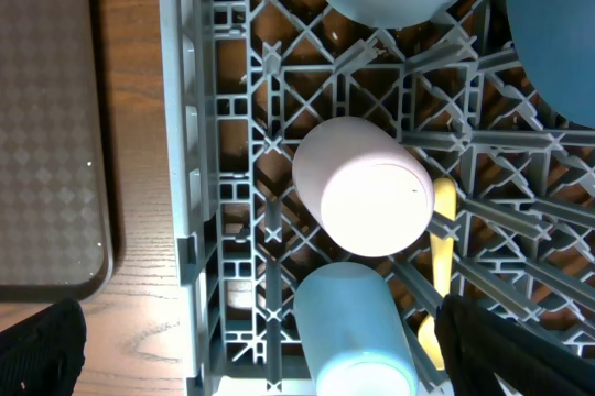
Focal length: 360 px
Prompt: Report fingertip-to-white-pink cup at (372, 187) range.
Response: 10.6cm

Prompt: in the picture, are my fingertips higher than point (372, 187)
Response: no

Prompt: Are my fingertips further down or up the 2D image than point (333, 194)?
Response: down

